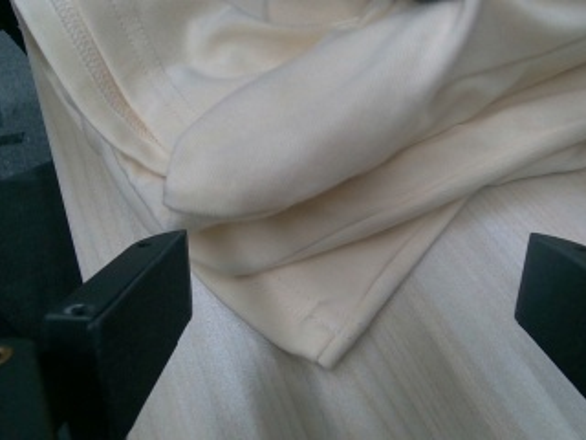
Camera distance of the surface at <17, 259>? In cm, please. No need to be exact.
=> 32
Could you check which is nearer to the camera, the surface at <244, 204> or the surface at <400, 235>?
=> surface at <244, 204>
From where the camera sits, does the surface at <548, 213> lie nearer than the surface at <271, 90>?
=> No.
Report the depth value at the surface at <240, 373>. In cm, please. No need to be exact.
=> 13
Depth of the surface at <167, 396> from the viewer? In cm, please. No need to be exact.
=> 13
Determine the distance from the surface at <400, 235> to the surface at <244, 204>. In cm, please. No need to be exact.
=> 6
